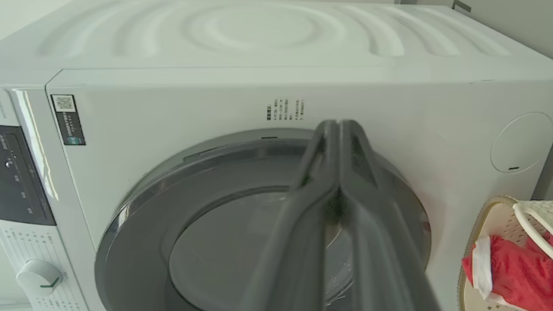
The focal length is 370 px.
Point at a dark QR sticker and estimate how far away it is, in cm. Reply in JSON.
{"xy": [68, 119], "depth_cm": 41.6}
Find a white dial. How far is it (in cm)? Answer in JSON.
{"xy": [38, 276], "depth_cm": 50.0}
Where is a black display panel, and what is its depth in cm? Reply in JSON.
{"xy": [4, 172], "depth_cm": 43.8}
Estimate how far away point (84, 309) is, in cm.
55.7
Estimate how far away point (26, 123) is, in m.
0.413
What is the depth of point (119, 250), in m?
0.468
